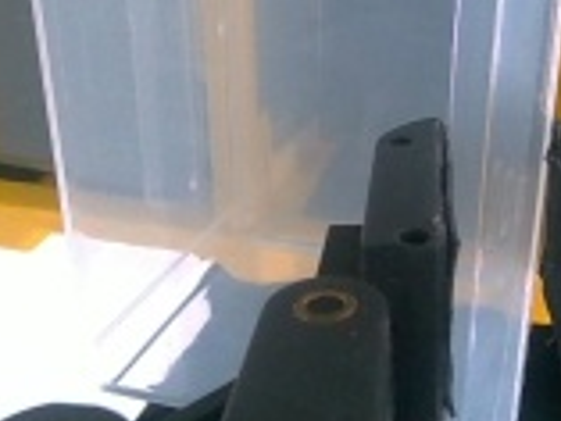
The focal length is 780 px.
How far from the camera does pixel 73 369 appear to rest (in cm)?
37.9

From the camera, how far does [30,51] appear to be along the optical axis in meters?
0.235

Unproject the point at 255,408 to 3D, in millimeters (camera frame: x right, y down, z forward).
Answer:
(-2, 15, 61)

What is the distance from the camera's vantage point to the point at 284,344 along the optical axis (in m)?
0.069

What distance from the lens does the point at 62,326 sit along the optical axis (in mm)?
366

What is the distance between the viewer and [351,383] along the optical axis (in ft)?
0.206

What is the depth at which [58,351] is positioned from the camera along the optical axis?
0.367 meters

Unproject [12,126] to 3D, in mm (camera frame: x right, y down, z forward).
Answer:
(-77, -25, 247)

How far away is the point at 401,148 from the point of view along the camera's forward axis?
0.103 metres

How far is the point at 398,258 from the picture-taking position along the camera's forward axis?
78 millimetres

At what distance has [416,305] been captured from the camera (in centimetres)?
7.9

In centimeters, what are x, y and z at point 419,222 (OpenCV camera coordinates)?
(1.5, 0.1, 8.2)
